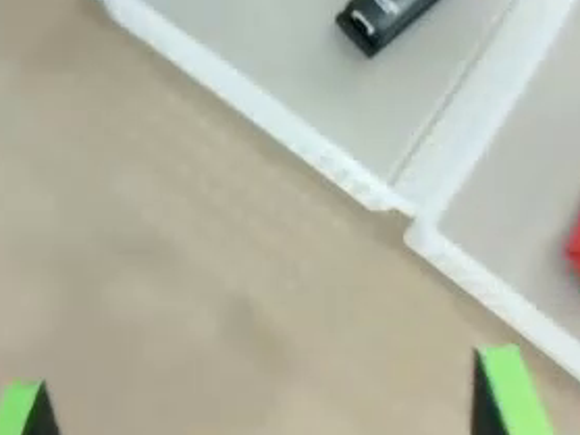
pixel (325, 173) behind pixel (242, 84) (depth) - 69mm
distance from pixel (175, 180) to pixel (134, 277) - 59mm
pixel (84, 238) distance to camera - 405mm
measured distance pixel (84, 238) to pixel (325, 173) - 139mm
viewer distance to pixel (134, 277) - 407mm
